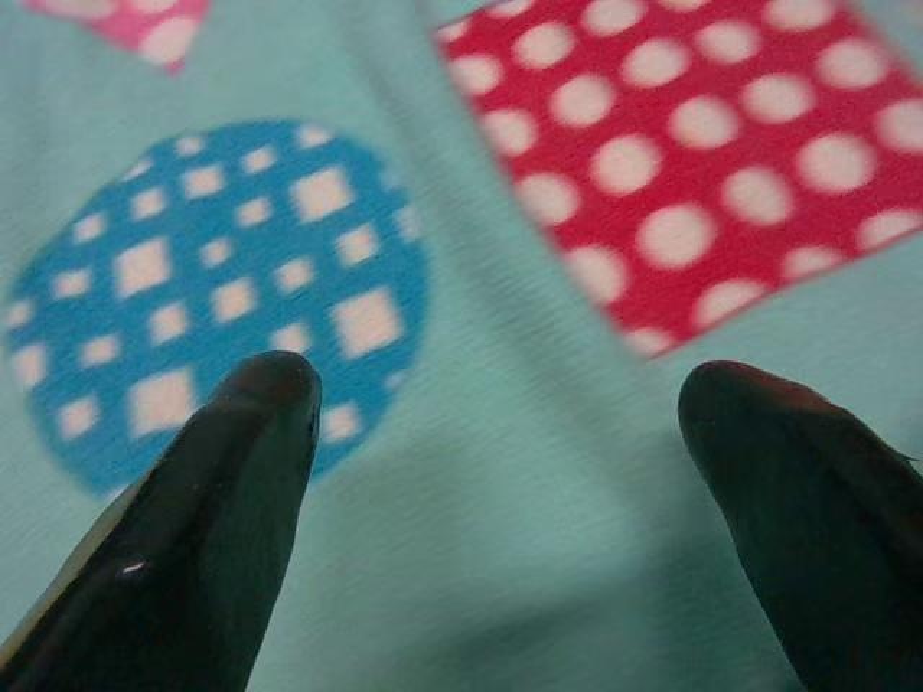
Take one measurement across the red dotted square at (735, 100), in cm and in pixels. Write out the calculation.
Actual span: about 9.6 cm
Opposite edges: (525, 202), (873, 34)
Span in the image = sqrt((873 - 525)^2 + (202 - 34)^2) = 386 px
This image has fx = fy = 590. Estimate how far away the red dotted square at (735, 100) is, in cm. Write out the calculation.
Distance = focal length * actual span / span in the image = 590 * 9.6 / 386 = 14.7 cm
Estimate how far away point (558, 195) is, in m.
0.143
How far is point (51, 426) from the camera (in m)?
0.139
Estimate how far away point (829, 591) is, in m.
0.068
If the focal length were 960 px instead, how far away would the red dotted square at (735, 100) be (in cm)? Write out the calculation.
Distance = focal length * actual span / span in the image = 960 * 9.6 / 386 = 23.9 cm
